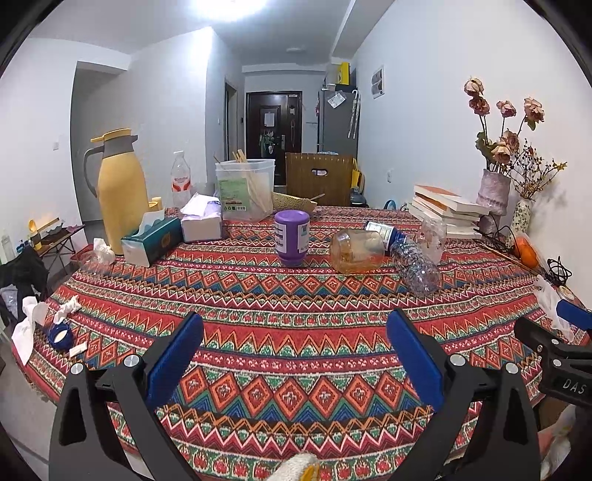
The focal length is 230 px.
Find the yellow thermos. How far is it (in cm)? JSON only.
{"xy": [120, 188], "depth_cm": 40.0}
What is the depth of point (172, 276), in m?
0.387
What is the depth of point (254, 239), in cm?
54.3
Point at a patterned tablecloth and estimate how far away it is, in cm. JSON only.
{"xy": [296, 370], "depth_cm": 23.1}
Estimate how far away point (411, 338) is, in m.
0.085
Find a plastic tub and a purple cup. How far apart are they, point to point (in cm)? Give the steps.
Plastic tub: at (245, 188), depth ≈ 60.0 cm
Purple cup: at (292, 236), depth ≈ 39.3 cm
Gap across the image ≈ 19.3 cm
Depth gap = 60.0 − 39.3 = 20.7 cm
Straight-line distance = √(gap across the image² + depth gap²) = √(19.3² + 20.7²) = 28.3 cm
